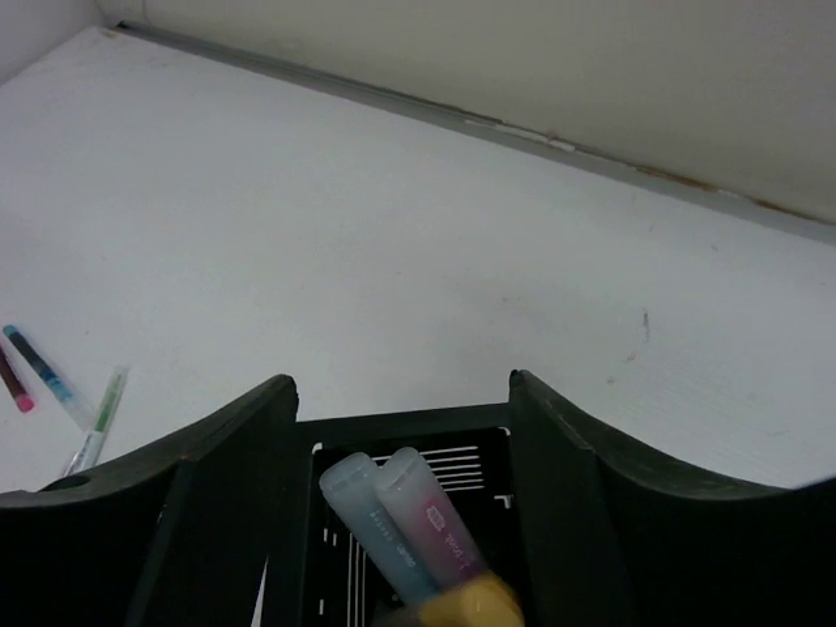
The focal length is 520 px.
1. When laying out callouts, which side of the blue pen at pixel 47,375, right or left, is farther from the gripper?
left
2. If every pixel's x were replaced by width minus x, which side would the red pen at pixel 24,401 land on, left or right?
right
